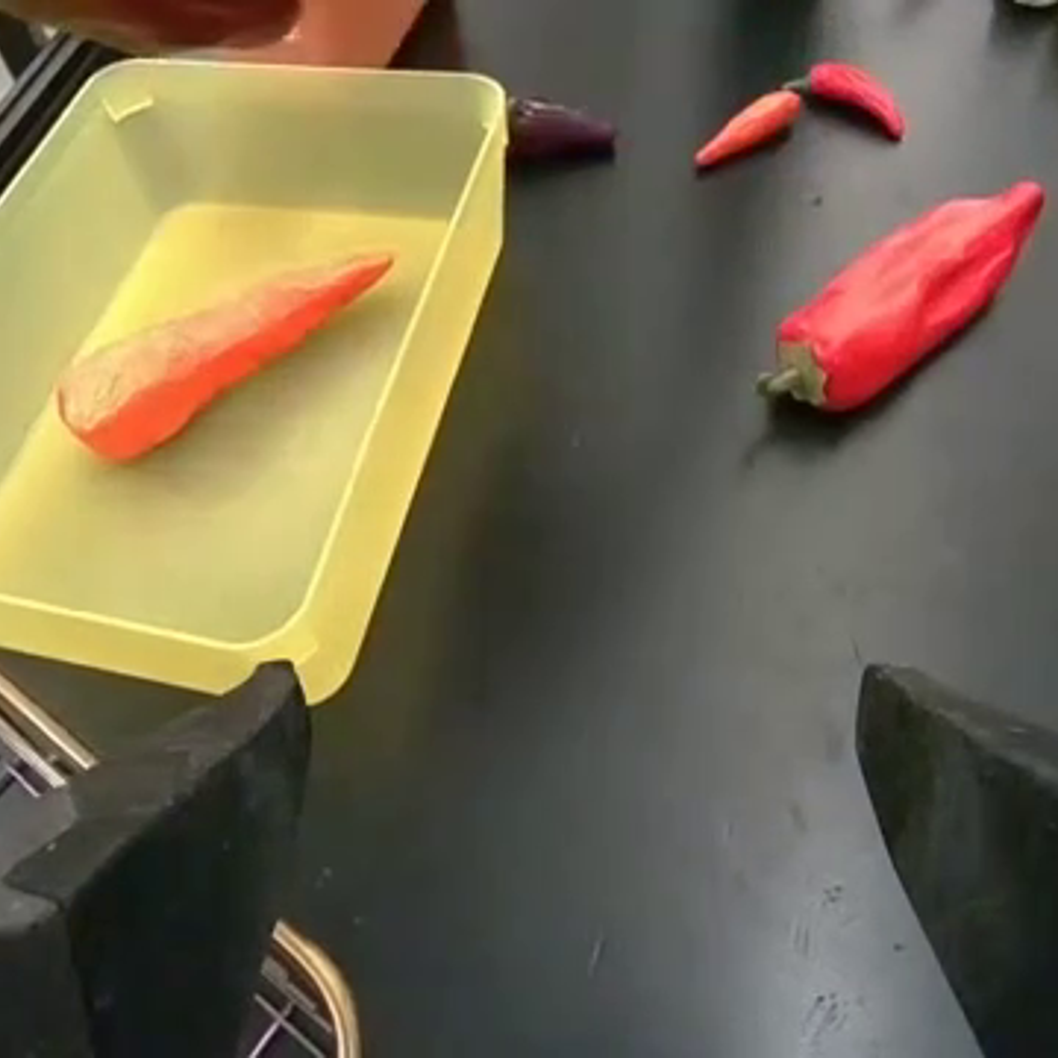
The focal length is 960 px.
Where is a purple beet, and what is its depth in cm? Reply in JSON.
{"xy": [556, 133], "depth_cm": 43.5}
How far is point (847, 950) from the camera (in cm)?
26.0
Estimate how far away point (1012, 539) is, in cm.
31.7
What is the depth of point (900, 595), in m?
0.312
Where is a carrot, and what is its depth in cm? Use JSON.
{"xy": [136, 386], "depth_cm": 35.7}
